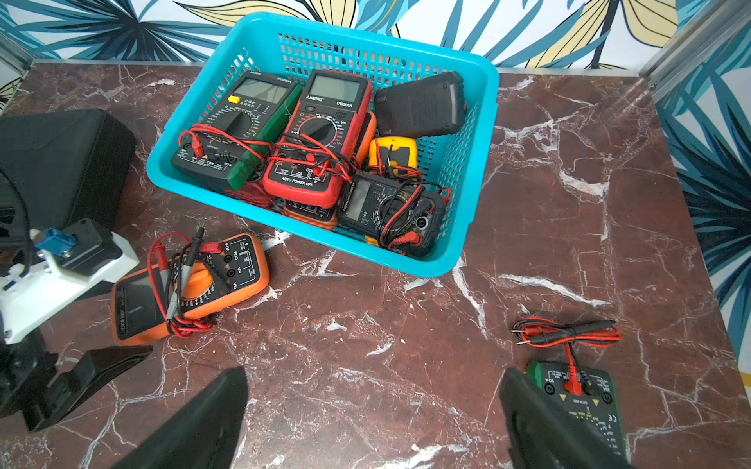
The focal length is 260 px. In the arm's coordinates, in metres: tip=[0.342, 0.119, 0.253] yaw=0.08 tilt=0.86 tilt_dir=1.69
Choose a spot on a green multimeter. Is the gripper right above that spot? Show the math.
Green multimeter: pixel (251, 114)
Spot straight below the gripper: (378, 359)
Error right in the image ~ -0.150 m
Error up in the image ~ 0.254 m
Image right, in the arm's axes = (cos(yaw), sin(yaw)) = (cos(0.08), sin(0.08)) = (0.997, 0.080)
Image up, in the arm's axes = (-sin(yaw), cos(yaw)) = (-0.080, 0.997)
Move = error right * image right + error up * image up = -0.150 * (0.997, 0.080) + 0.254 * (-0.080, 0.997) = (-0.170, 0.241) m
New position = tip + move = (0.342, 0.119) + (-0.170, 0.241) = (0.172, 0.360) m
Length of the move = sqrt((-0.170)**2 + 0.241**2) = 0.295 m
Lined up (within 0.02 m)? 0.295 >= 0.02, so no
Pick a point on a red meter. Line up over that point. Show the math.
Red meter: pixel (327, 119)
Spot straight below the gripper: (378, 359)
Error right in the image ~ -0.062 m
Error up in the image ~ 0.258 m
Image right, in the arm's axes = (cos(yaw), sin(yaw)) = (cos(0.08), sin(0.08)) = (0.997, 0.080)
Image up, in the arm's axes = (-sin(yaw), cos(yaw)) = (-0.080, 0.997)
Move = error right * image right + error up * image up = -0.062 * (0.997, 0.080) + 0.258 * (-0.080, 0.997) = (-0.082, 0.252) m
New position = tip + move = (0.342, 0.119) + (-0.082, 0.252) = (0.260, 0.371) m
Length of the move = sqrt((-0.082)**2 + 0.252**2) = 0.265 m
Lined up already (within 0.02 m)? 0.265 >= 0.02, so no
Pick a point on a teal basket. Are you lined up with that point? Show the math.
Teal basket: pixel (285, 46)
Spot straight below the gripper: (378, 359)
Error right in the image ~ -0.130 m
Error up in the image ~ 0.388 m
Image right, in the arm's axes = (cos(yaw), sin(yaw)) = (cos(0.08), sin(0.08)) = (0.997, 0.080)
Image up, in the arm's axes = (-sin(yaw), cos(yaw)) = (-0.080, 0.997)
Move = error right * image right + error up * image up = -0.130 * (0.997, 0.080) + 0.388 * (-0.080, 0.997) = (-0.161, 0.376) m
New position = tip + move = (0.342, 0.119) + (-0.161, 0.376) = (0.181, 0.495) m
Length of the move = sqrt((-0.161)**2 + 0.376**2) = 0.409 m
Lined up (within 0.02 m)? 0.409 >= 0.02, so no
